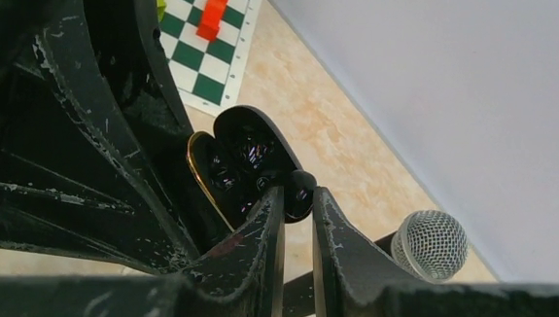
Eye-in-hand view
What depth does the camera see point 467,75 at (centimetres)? 56.6 cm
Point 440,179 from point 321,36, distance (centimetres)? 30.5 cm
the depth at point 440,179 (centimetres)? 66.6 cm
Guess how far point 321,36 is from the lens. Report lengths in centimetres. 68.6 cm
